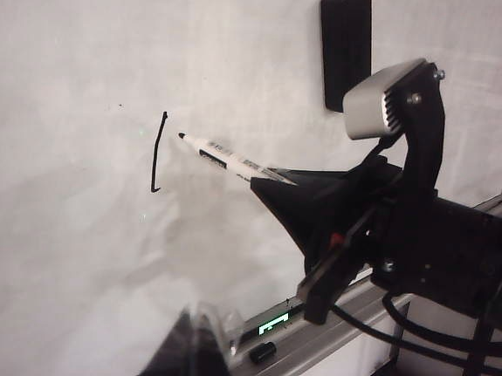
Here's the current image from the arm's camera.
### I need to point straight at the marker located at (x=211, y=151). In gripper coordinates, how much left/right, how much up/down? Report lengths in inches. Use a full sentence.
The in-plane displacement from the gripper axis to the marker located at (x=211, y=151) amounts to 0.3 in to the left and 2.5 in down.

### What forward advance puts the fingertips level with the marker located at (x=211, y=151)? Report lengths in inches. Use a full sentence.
The remaining forward travel before the fingers are even with the marker located at (x=211, y=151) is 8.6 in.

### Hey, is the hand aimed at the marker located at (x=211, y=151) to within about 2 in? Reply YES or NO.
NO

